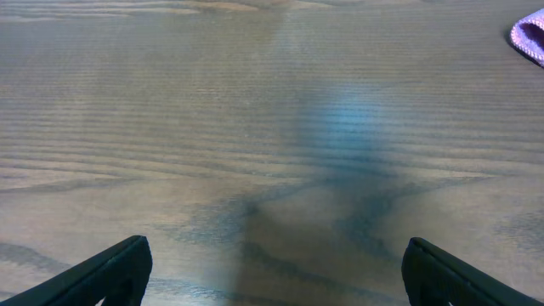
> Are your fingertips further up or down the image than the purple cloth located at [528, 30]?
The fingertips are further down in the image.
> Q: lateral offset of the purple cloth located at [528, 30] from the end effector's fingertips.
The off-center distance of the purple cloth from the gripper centerline is 215 mm right.
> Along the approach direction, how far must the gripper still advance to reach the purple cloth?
Along the gripper's pointing direction, the purple cloth lies ahead of the fingertips by 183 mm.
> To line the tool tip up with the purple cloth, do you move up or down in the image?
To aim directly at the purple cloth, the end effector must shift, in its own camera frame, up.
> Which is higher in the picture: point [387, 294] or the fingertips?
The fingertips are higher in the picture.
